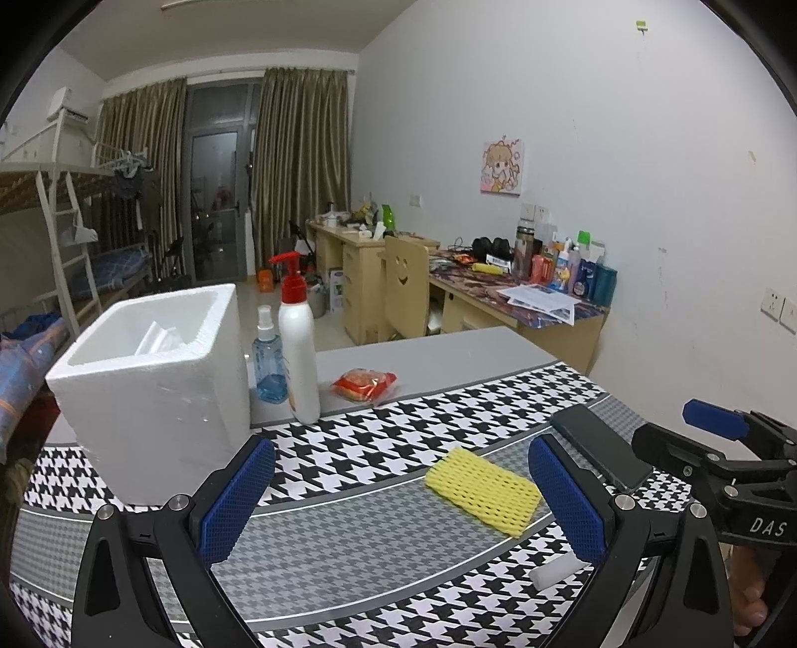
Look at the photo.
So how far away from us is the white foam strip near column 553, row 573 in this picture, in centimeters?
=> about 17.9 cm
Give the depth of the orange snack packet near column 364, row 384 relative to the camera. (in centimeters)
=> about 40.3 cm
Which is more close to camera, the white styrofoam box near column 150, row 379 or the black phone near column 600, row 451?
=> the white styrofoam box
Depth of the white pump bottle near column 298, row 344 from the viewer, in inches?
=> about 12.1 in
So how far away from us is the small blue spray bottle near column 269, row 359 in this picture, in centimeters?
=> about 36.2 cm
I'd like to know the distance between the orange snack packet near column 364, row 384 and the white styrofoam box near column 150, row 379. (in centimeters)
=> about 27.5 cm
